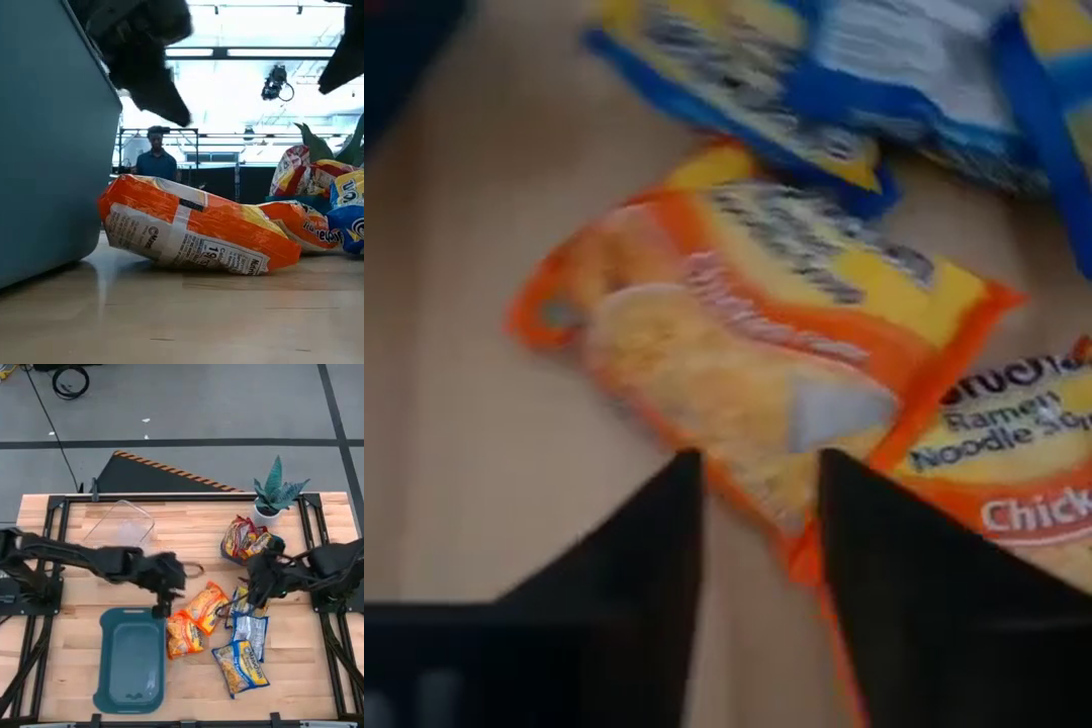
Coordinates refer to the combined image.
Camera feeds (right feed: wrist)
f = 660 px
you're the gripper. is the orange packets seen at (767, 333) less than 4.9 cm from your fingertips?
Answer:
No.
